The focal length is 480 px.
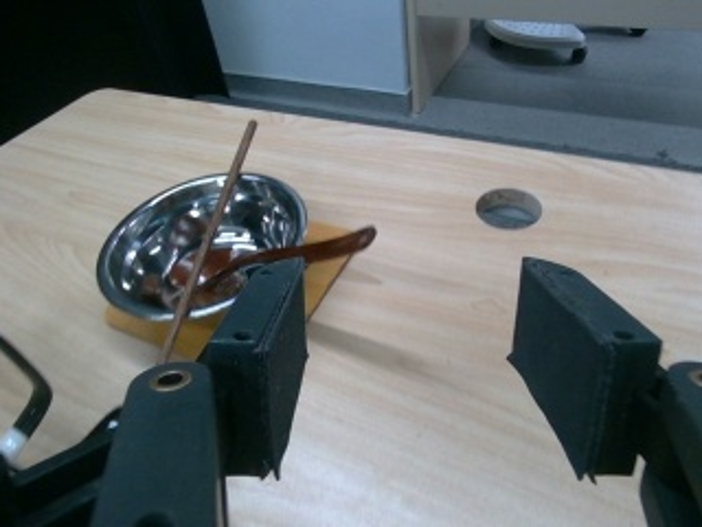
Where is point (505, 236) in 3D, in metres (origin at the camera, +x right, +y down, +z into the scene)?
(0.113, -0.020, 0.342)

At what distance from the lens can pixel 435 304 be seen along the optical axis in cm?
30.9

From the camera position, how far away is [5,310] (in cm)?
36.0

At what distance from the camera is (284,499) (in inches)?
9.31

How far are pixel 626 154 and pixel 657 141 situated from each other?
117 millimetres

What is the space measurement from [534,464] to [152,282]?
0.256m

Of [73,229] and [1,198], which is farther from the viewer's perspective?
[1,198]

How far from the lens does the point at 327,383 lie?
279 mm

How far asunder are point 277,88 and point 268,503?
178.6cm

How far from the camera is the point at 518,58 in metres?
1.797

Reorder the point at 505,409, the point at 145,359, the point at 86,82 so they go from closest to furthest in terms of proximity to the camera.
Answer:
1. the point at 505,409
2. the point at 145,359
3. the point at 86,82

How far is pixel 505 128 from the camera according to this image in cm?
148.8

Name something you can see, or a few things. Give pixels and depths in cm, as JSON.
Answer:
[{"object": "bowl", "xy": [156, 249], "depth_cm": 33.9}]

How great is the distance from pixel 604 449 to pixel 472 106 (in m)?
1.677

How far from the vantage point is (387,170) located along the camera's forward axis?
41.9 cm

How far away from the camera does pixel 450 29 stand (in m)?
1.701

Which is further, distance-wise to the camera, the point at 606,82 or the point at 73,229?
the point at 606,82

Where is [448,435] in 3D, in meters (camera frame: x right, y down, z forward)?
(0.051, 0.090, 0.247)
